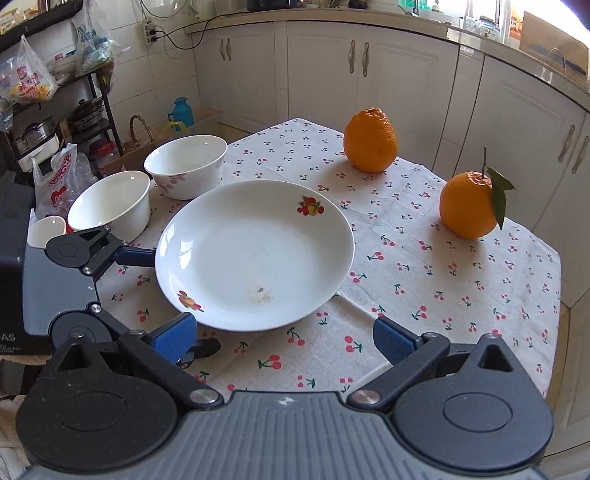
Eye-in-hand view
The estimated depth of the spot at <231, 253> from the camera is twenty-seven centimetres.
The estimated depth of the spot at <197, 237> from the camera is twenty-seven centimetres.
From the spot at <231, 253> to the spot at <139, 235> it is twelve centimetres.
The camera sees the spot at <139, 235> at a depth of twenty-nine centimetres.
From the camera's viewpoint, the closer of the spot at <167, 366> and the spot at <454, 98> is the spot at <167, 366>.
